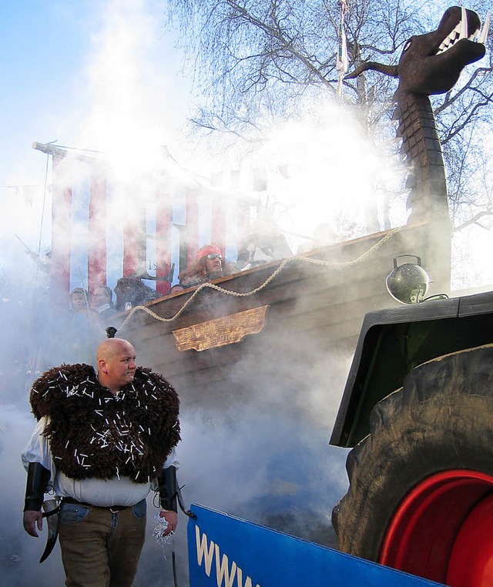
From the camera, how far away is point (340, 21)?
36.8 feet

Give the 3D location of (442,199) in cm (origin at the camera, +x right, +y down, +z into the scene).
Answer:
(149, -71, 415)

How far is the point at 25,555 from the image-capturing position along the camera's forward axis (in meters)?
4.04

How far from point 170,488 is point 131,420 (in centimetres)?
45

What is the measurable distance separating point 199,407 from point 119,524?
3142 millimetres

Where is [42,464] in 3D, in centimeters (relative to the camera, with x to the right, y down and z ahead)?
(-98, 82, 263)

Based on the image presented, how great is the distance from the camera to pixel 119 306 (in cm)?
880

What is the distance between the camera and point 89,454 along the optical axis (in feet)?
8.47

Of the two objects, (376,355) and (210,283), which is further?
(210,283)

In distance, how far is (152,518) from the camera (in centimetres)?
455

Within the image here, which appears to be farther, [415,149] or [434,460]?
[415,149]

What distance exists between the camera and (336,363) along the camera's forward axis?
4539mm

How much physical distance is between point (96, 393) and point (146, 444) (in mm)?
368

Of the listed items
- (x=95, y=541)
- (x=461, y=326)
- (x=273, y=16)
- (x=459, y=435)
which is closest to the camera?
(x=459, y=435)

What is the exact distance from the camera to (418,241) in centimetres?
403

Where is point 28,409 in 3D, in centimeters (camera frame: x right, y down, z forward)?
(-319, 169, 797)

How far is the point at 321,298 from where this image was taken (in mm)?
4477

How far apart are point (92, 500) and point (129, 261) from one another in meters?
7.63

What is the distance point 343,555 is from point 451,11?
3983mm

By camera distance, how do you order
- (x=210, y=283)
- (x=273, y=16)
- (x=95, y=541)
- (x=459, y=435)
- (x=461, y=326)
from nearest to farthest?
(x=459, y=435) < (x=461, y=326) < (x=95, y=541) < (x=210, y=283) < (x=273, y=16)

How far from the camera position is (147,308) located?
6.06 meters

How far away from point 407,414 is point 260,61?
37.0ft

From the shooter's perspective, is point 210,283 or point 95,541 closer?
point 95,541
